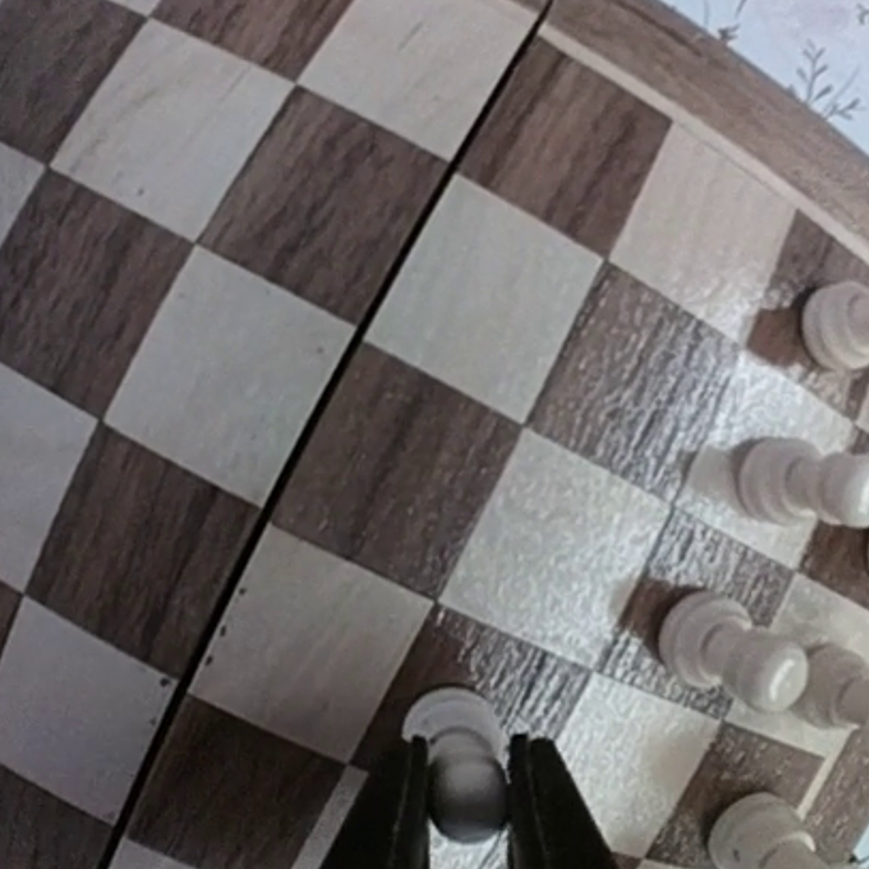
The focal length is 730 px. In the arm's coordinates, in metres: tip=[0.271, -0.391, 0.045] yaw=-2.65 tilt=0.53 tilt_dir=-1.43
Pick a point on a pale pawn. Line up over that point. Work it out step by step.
Pale pawn: pixel (850, 322)
Where the gripper would land: (454, 737)
Offset right in the image ≈ 0.069 m
Offset up in the image ≈ 0.065 m
Image right, in the arm's axes = (cos(yaw), sin(yaw)) = (cos(-2.65), sin(-2.65)) = (-0.882, -0.472)
Image up, in the arm's axes = (-sin(yaw), cos(yaw)) = (0.472, -0.882)
Move = offset right × image right + offset up × image up = 0.069 × (-0.882, -0.472) + 0.065 × (0.472, -0.882) = (-0.030, -0.090) m
Target = tip + move = (0.271, -0.391) + (-0.030, -0.090) = (0.241, -0.481) m
Length of the move = √((-0.030)² + (-0.090)²) = 0.095 m
Lined up already (within 0.02 m)? 0.095 ≥ 0.02, so no
